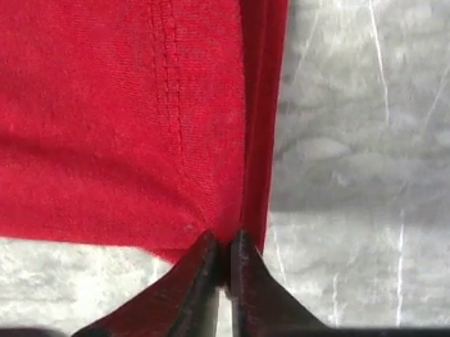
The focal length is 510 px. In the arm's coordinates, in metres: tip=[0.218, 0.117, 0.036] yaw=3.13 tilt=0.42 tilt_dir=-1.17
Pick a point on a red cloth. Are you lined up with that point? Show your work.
Red cloth: pixel (37, 77)
Spot straight below the gripper: (225, 242)
Error right in the image ≈ -0.065 m
Error up in the image ≈ 0.041 m
Image right, in the arm's axes = (cos(yaw), sin(yaw)) = (cos(3.13), sin(3.13)) = (-1.000, 0.012)
Image up, in the arm's axes = (-sin(yaw), cos(yaw)) = (-0.012, -1.000)
Move = error right * image right + error up * image up = -0.065 * (-1.000, 0.012) + 0.041 * (-0.012, -1.000) = (0.065, -0.042) m
Target = tip + move = (0.218, 0.117) + (0.065, -0.042) = (0.283, 0.075) m
Distance to move = sqrt(0.065^2 + (-0.042)^2) = 0.077 m
Lined up (within 0.02 m)? 0.077 >= 0.02, so no
